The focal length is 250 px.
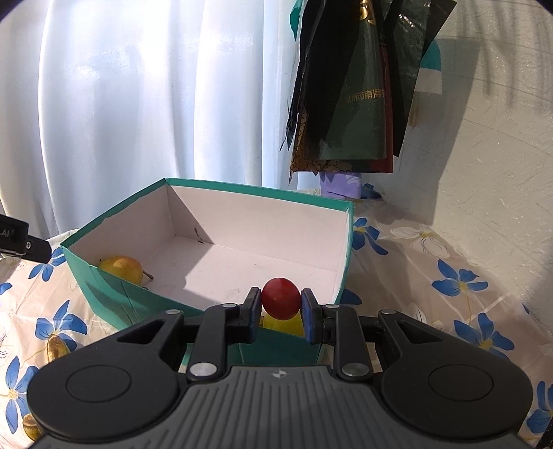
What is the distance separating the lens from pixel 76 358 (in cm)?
4.7

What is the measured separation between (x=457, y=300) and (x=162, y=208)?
47.0 centimetres

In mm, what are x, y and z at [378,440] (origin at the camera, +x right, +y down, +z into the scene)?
(18, 38, 33)

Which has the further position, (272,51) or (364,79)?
(272,51)

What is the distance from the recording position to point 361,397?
1.80 inches

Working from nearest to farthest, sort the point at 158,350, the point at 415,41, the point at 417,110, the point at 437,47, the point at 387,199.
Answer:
1. the point at 158,350
2. the point at 415,41
3. the point at 437,47
4. the point at 417,110
5. the point at 387,199

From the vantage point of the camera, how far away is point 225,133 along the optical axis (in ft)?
1.638

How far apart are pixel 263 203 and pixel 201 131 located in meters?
0.261

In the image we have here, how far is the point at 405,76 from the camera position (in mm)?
258

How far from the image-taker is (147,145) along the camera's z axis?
46.3 cm

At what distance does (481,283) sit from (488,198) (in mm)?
140

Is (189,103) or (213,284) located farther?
(189,103)

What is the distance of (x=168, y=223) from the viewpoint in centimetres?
40.4

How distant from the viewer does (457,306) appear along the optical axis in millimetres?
286

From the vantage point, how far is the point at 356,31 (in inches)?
9.17

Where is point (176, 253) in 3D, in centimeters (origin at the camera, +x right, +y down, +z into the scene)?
(-16.2, 3.3, 38.3)

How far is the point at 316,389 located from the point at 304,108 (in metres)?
0.333

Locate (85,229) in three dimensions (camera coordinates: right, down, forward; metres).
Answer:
(-0.232, -0.003, 0.244)

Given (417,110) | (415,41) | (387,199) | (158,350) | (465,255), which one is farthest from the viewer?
(387,199)

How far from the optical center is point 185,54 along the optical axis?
0.390 meters

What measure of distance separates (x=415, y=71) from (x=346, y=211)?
0.685ft

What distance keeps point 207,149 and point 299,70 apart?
0.294 meters
